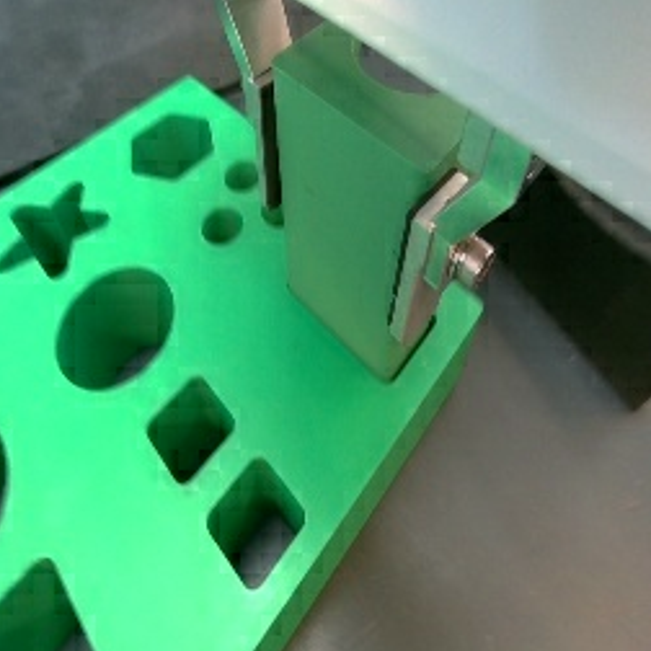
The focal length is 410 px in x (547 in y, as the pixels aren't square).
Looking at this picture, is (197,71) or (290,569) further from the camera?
(197,71)

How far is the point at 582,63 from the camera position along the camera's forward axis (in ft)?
0.187

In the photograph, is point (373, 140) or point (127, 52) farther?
point (127, 52)

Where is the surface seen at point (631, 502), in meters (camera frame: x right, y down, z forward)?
(0.145, 0.063, 0.194)

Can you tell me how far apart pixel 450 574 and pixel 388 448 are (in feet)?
0.206

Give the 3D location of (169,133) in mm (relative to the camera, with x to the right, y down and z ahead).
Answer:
(-103, -95, 262)

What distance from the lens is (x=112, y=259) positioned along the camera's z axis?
19.9cm

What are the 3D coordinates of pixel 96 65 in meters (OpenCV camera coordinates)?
(-0.182, -0.155, 0.315)

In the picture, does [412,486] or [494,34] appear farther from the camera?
[412,486]

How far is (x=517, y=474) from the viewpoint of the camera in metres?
0.200

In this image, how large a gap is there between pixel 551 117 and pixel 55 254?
0.263m

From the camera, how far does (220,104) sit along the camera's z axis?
10.29 inches

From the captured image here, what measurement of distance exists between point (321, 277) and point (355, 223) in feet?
0.113

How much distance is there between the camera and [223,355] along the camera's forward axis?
17.3 cm

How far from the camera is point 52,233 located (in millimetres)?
229

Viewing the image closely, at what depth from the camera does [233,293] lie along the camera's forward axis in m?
0.188

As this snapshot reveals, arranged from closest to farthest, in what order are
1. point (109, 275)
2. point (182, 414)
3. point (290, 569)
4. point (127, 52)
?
point (290, 569), point (182, 414), point (109, 275), point (127, 52)

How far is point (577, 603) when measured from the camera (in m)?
0.174

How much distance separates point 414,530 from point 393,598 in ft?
0.080

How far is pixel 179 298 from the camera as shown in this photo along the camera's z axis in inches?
7.37

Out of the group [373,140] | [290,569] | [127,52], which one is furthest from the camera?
[127,52]

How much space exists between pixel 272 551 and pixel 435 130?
14.7cm

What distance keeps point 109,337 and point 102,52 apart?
207 millimetres
